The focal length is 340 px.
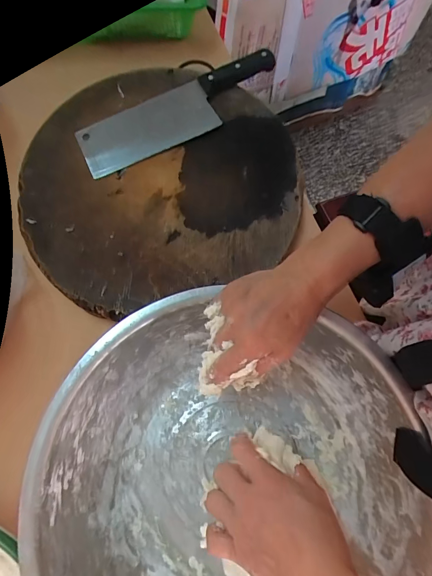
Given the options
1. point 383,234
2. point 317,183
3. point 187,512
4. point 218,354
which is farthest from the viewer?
point 317,183

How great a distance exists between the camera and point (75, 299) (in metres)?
0.386

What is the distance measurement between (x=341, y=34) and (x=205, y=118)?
86.0 centimetres

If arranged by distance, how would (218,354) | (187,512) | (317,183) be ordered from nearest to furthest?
(218,354)
(187,512)
(317,183)

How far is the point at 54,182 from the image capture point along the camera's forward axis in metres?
0.422

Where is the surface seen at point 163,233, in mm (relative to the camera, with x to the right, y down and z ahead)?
(-65, -67, 414)

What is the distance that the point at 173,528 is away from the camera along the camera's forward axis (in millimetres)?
356

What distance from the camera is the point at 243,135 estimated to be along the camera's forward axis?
454 millimetres

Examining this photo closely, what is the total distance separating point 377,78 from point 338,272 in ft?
4.489

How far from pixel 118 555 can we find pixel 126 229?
1.116 ft

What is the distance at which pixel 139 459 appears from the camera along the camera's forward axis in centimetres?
37.3

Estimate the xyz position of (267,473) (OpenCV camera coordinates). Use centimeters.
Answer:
(4.2, 15.2, 27.7)

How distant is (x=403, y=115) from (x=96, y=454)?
1651 millimetres

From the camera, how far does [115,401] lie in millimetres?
359

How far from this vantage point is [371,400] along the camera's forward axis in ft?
1.106

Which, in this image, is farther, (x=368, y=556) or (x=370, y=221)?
(x=368, y=556)

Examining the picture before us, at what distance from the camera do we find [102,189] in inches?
16.77

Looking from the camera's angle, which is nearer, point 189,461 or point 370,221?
point 370,221

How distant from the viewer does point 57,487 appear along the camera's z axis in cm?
29.5

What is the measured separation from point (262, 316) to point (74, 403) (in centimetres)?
18.6

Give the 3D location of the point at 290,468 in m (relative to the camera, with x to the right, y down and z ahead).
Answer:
(0.068, 0.166, 0.310)

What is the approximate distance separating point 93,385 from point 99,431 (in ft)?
0.206
